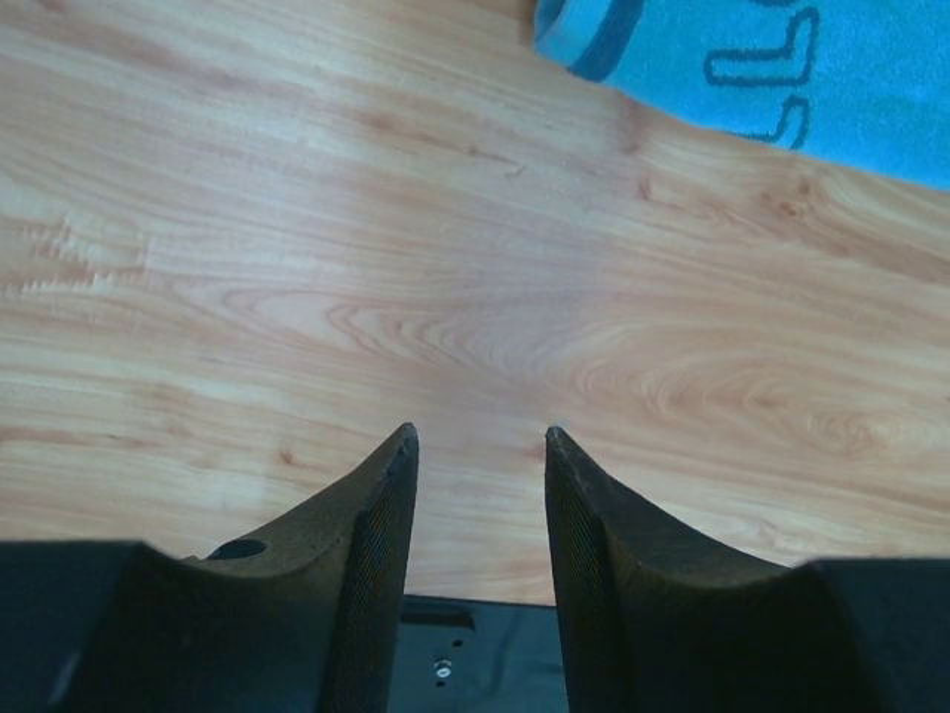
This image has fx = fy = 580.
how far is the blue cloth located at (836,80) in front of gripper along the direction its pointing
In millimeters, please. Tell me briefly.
Roughly 152 millimetres.

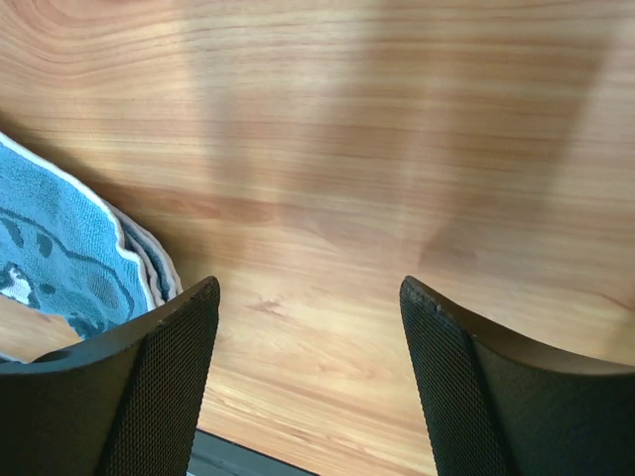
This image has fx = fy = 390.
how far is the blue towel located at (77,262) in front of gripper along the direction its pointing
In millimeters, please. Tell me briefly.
Roughly 55 millimetres.

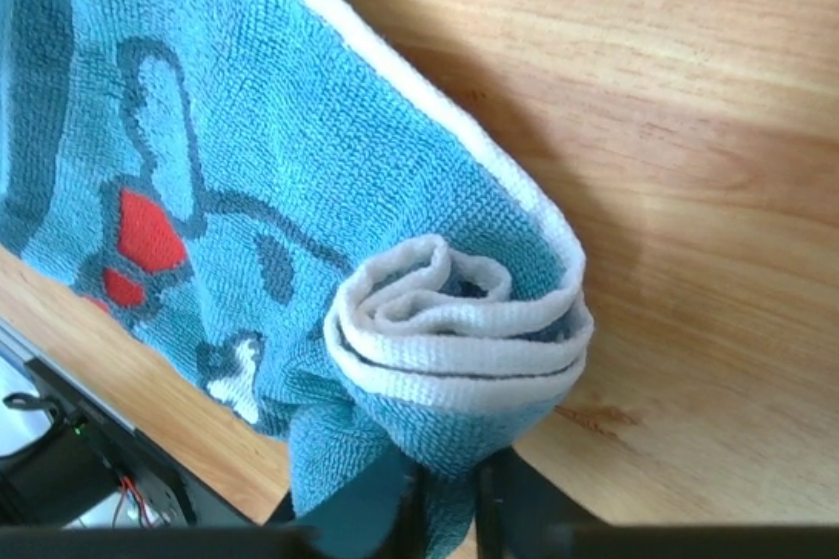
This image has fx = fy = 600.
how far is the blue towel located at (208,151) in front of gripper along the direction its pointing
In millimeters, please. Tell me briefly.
Roughly 54 millimetres.

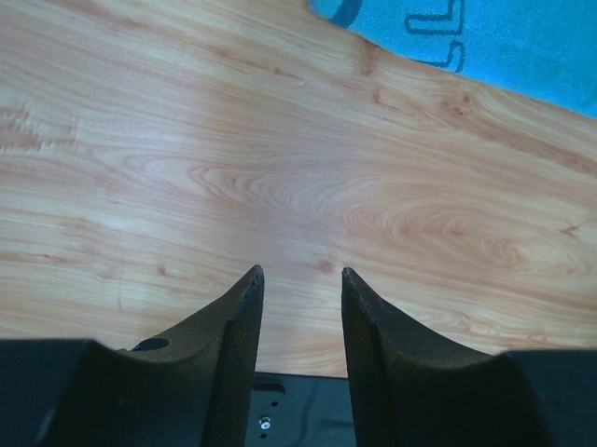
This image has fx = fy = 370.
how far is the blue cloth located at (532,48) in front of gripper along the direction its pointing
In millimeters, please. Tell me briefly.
Roughly 203 millimetres.

